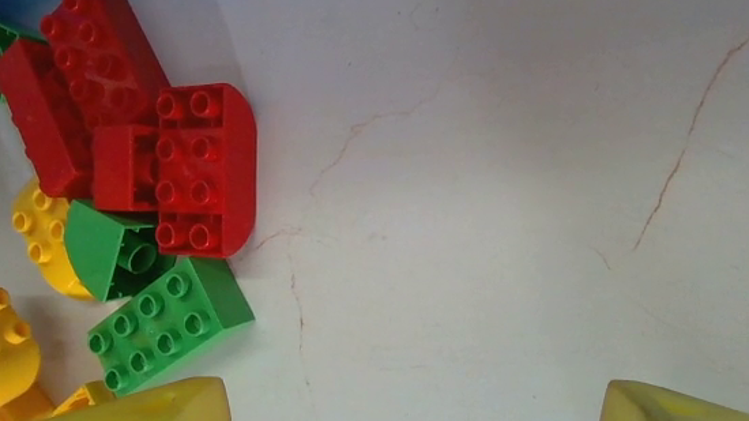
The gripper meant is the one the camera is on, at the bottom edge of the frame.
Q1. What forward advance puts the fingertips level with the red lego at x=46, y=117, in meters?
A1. 0.132

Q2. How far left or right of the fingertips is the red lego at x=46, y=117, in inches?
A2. left: 5.7

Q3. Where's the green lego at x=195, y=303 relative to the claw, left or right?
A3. left

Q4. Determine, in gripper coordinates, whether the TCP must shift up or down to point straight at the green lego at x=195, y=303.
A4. down

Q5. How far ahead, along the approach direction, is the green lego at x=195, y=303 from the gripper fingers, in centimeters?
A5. 9.2

